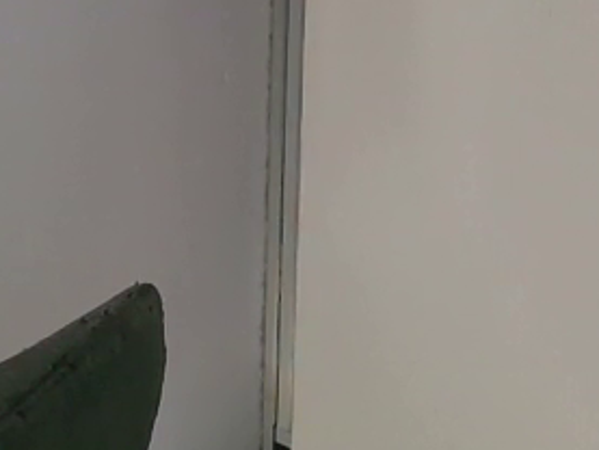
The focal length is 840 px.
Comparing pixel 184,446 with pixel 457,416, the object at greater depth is pixel 184,446.
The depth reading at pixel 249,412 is 538 mm.
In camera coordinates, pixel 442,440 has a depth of 394 mm.
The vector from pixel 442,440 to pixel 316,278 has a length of 102 mm.
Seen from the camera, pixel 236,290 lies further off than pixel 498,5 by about 167 mm.
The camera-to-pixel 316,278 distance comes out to 432 mm.
